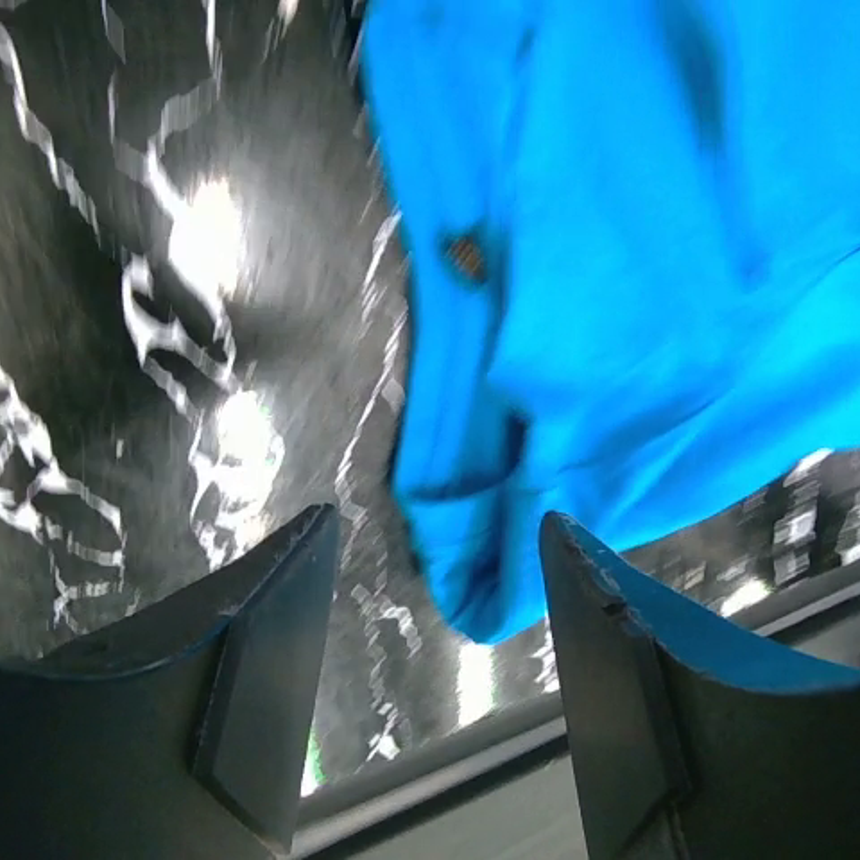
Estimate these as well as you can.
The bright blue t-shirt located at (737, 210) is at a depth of 10.1 inches.
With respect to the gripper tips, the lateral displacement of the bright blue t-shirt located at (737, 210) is 4.3 inches to the right.
